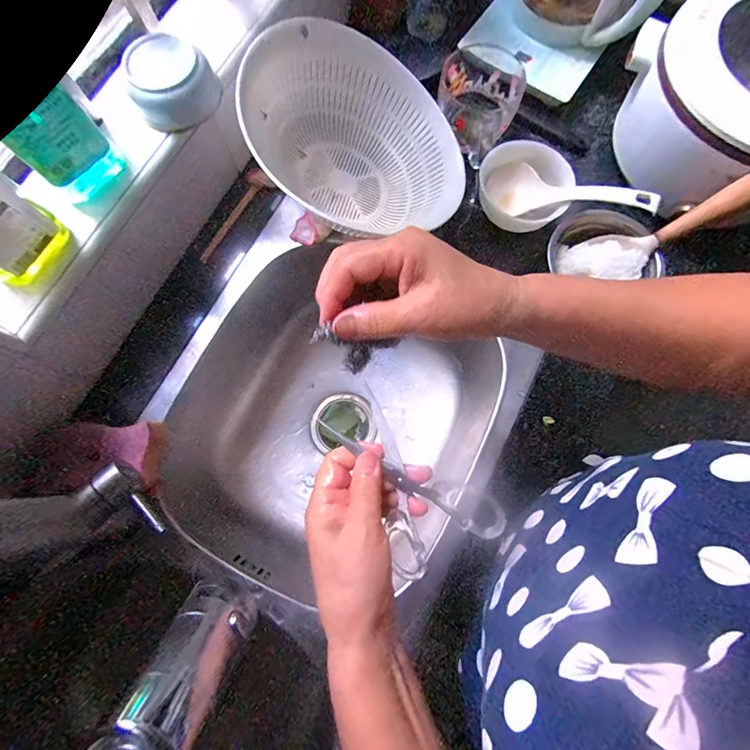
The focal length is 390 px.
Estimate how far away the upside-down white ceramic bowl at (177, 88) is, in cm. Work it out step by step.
Opposite edges: (139, 37), (200, 124)
Physical size parallel to the image plane ≈ 11.5 cm
Size in pixels = √((200 - 139)² + (124 - 37)²) = 106 px
Distance from the camera = focal length × physical size / size in pixels = 390 × 11.5 / 106 = 42.3 cm
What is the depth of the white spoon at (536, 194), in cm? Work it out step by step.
Opposite edges: (495, 198), (660, 195)
Physical size parallel to the image plane ≈ 20.2 cm
Size in pixels = √((660 - 495)² + (198 - 195)²) = 165 px
Distance from the camera = focal length × physical size / size in pixels = 390 × 20.2 / 165 = 47.7 cm
